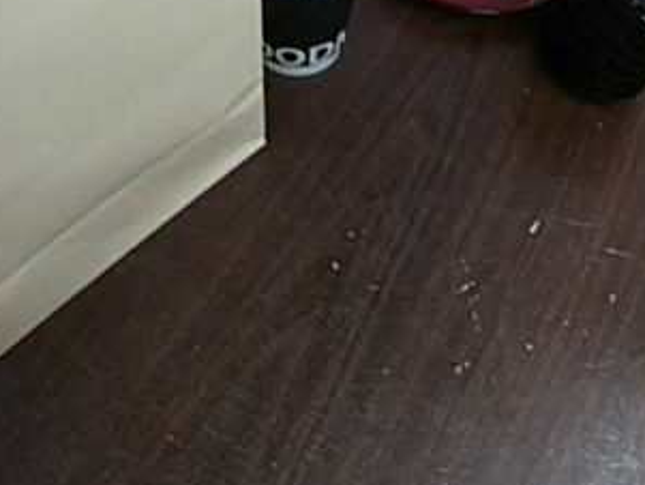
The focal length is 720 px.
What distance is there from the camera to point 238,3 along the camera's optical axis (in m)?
0.321

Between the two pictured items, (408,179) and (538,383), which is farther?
(408,179)

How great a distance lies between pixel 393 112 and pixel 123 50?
217 mm

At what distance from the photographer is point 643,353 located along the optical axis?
15.50 inches

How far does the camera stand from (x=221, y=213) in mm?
421

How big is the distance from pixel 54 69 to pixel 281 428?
21.1cm

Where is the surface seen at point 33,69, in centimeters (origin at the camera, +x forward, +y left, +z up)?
(25.4, 11.0, 6.5)

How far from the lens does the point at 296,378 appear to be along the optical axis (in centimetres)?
37.9

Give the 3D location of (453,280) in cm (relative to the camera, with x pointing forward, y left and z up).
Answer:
(40.9, -7.5, -2.2)

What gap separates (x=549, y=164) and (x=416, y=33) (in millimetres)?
133

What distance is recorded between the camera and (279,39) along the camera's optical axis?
0.441 m

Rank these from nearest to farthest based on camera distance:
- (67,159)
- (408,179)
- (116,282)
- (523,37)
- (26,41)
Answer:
(26,41) < (67,159) < (116,282) < (408,179) < (523,37)

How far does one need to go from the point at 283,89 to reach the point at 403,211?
0.116 meters

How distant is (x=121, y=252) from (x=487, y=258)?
21.2 cm

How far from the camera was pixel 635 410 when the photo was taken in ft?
1.240

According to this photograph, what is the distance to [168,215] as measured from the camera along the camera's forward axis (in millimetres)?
416

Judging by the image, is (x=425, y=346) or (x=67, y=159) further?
(x=425, y=346)

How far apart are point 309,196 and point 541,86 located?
7.27 inches

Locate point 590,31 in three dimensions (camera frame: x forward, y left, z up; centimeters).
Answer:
(42.1, -16.9, 13.2)

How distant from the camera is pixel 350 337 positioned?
1.282 feet

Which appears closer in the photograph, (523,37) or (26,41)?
(26,41)

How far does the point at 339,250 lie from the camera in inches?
16.31

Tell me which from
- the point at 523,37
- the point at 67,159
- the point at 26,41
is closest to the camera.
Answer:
the point at 26,41
